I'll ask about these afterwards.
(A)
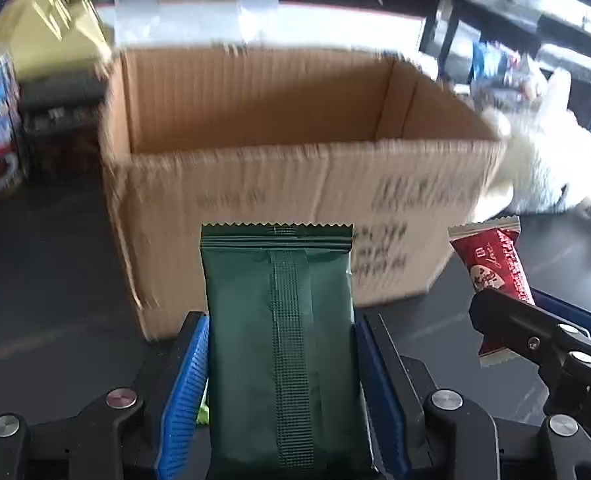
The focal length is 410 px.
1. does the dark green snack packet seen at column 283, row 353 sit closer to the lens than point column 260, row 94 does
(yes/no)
yes
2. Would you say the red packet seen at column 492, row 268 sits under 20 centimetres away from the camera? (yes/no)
yes
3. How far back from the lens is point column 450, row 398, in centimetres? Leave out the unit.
7.9
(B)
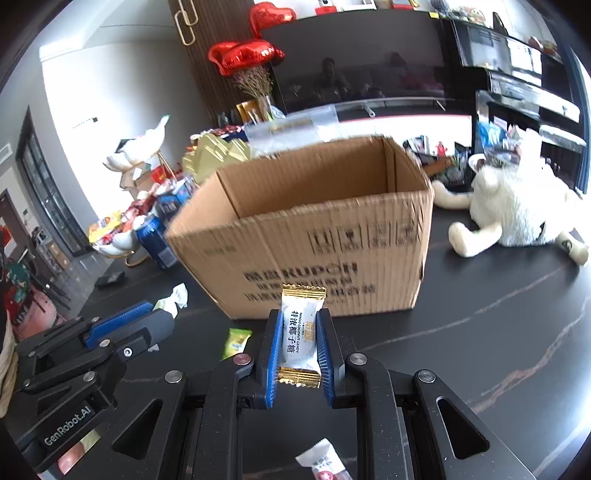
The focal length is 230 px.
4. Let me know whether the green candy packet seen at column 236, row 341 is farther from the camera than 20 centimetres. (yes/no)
yes
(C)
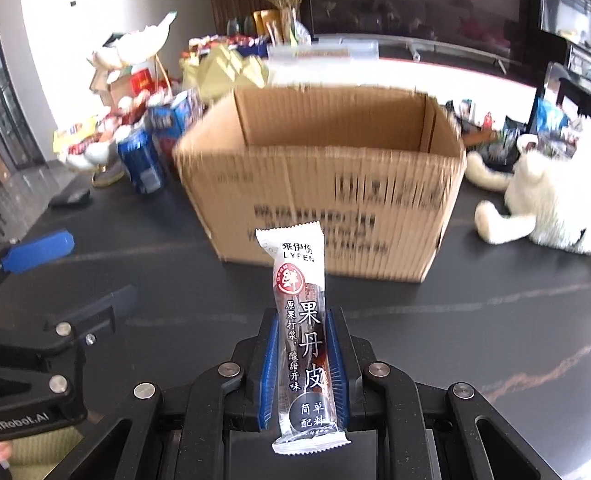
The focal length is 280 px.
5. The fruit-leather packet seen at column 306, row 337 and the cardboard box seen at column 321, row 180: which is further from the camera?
cardboard box
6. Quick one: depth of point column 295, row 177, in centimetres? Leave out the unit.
20.7
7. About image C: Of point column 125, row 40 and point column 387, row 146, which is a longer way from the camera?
point column 125, row 40
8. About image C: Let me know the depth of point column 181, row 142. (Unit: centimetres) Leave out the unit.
22.7
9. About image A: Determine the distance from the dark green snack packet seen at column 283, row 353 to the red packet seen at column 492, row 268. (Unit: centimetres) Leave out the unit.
10.2
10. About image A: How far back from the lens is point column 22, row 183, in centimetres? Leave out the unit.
35.5
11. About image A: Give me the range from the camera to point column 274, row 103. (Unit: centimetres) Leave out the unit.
31.9
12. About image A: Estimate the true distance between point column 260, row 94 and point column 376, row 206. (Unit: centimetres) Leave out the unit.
14.9
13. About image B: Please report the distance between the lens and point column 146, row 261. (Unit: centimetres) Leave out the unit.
48.2
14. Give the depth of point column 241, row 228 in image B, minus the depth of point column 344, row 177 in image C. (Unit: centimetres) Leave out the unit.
-2.7
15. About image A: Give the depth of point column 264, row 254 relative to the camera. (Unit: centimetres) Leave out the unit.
13.2
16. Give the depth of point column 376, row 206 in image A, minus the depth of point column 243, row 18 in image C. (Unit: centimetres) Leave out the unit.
-112.3
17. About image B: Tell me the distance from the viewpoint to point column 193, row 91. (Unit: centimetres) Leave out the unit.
273.1
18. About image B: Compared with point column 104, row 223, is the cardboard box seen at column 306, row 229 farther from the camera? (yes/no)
no
